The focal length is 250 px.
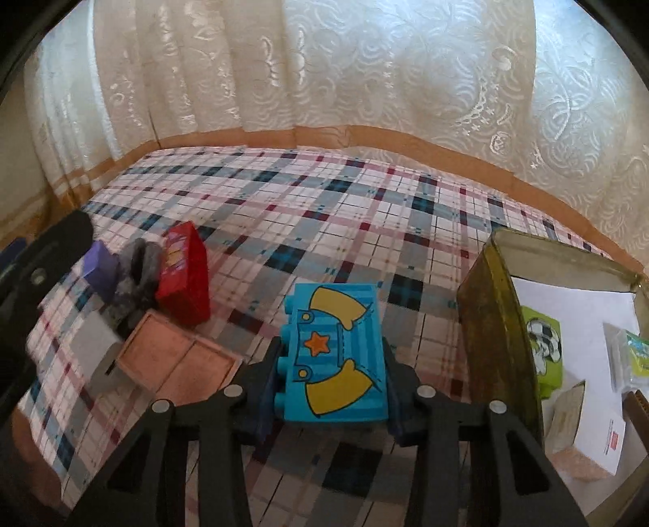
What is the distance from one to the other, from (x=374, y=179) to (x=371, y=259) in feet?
0.387

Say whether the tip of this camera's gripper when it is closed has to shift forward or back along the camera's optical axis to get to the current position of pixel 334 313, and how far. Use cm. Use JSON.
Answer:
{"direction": "back", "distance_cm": 2.2}

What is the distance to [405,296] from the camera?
0.500ft

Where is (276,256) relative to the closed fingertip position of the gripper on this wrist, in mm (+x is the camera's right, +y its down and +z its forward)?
(-37, -53, 44)

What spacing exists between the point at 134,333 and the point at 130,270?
0.137 feet

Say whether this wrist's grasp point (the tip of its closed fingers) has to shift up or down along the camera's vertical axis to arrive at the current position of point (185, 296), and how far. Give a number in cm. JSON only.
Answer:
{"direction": "up", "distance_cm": 2.8}

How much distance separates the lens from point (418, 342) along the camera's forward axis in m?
0.132

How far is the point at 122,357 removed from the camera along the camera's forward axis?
0.101 metres

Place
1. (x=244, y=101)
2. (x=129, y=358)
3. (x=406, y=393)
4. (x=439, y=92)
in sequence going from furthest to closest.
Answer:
(x=244, y=101)
(x=439, y=92)
(x=129, y=358)
(x=406, y=393)

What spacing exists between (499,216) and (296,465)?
0.280 meters

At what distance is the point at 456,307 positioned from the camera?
14.7 cm

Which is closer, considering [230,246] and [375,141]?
[230,246]

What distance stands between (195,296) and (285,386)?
2.82 inches

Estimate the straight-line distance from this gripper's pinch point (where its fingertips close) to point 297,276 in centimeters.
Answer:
5.5

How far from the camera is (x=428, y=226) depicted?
0.198 meters

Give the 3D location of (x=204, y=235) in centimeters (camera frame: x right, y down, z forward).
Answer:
(-10.4, -3.8, 19.1)

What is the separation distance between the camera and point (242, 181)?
0.816ft

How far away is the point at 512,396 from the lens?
0.073 metres

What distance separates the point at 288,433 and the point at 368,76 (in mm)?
336

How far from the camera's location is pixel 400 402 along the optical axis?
73 millimetres

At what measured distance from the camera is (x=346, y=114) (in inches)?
10.23

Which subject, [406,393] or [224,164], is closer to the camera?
[406,393]

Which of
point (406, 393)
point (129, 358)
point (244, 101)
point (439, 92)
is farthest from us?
point (244, 101)

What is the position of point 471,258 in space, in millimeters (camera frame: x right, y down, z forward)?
(115, -17, 176)

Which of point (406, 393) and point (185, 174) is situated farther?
point (185, 174)

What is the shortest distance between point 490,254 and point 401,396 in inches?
3.52

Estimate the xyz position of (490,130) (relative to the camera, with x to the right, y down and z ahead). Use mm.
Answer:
(179, -164, 193)
